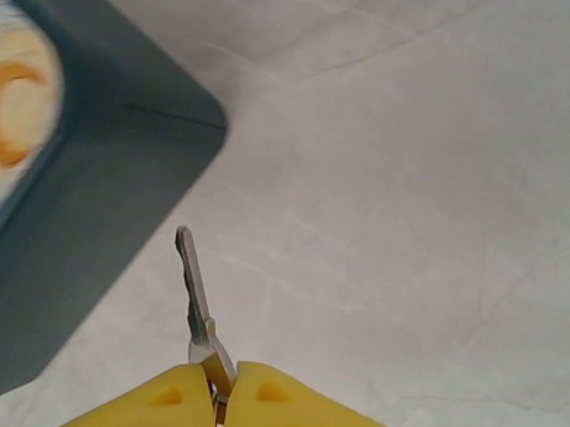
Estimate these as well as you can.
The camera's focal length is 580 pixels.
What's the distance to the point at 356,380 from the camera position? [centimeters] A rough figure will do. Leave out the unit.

16

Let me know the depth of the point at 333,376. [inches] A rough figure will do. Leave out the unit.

6

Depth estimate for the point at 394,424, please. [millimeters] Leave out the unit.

160

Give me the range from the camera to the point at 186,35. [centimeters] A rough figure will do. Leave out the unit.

17

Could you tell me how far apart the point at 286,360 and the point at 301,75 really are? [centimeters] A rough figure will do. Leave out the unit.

8

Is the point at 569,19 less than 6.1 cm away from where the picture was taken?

no

